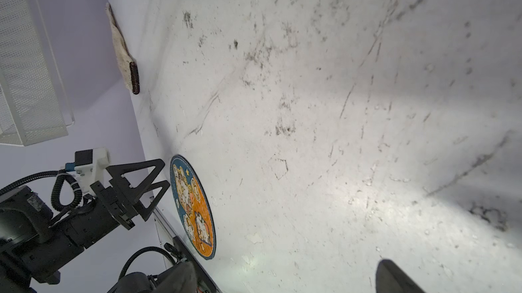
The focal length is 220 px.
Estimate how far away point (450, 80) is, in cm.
9.8
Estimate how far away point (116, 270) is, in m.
0.691
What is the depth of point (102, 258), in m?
0.660
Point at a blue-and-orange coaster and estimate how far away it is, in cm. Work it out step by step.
Location: (191, 199)
Endpoints: (176, 155), (208, 258)
Apparent size = sqrt((208 - 176)^2 + (258 - 155)^2) = 108 px
Actual size ≈ 17.8 cm
Distance from the camera = focal length * actual size / apparent size = 220 * 17.8 / 108 = 36.3 cm
